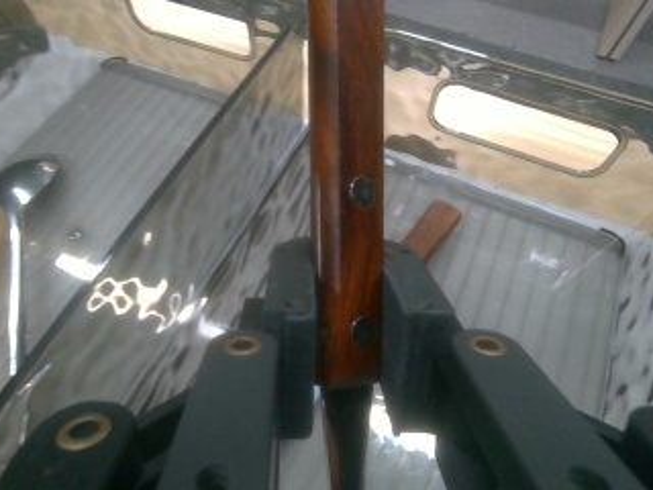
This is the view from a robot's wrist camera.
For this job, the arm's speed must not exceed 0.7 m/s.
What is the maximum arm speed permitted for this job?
0.7 m/s

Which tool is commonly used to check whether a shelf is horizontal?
A spirit level

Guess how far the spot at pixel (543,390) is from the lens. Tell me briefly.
Seen from the camera, the spot at pixel (543,390) lies at a depth of 0.060 metres.

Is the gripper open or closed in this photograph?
The gripper is closed around the object between its fingers.

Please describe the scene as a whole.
Two dark gripper fingers hold a utensil with a polished reddish-brown wooden handle above a clear, divided container. A shiny metal spoon lies in the left section, and another piece with a brown wooden end lies in the right section. The container has ribbed surfaces and rounded cutouts along its far side.

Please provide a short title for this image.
Gripper Holding a Wooden-Handled Utensil

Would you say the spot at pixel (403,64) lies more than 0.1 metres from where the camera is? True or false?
true

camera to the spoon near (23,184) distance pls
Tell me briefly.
In camera coordinates, the spoon near (23,184) has a depth of 0.222 metres.

